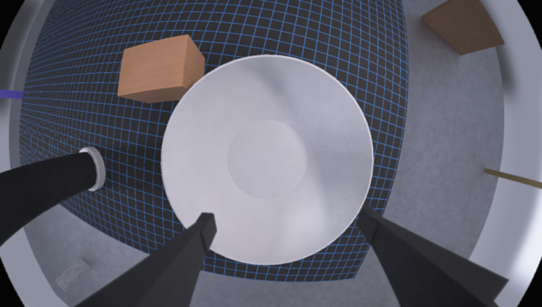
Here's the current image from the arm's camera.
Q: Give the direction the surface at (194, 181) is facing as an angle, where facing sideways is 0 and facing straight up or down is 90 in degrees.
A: 48
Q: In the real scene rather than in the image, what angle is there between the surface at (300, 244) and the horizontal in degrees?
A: 71
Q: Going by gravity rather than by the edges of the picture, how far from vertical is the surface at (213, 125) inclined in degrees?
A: 58
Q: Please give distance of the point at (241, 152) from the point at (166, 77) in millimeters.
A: 148
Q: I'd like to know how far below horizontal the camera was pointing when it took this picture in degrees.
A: 82
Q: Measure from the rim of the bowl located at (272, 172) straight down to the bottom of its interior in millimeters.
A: 75
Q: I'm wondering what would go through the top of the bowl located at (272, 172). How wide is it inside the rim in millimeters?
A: 255
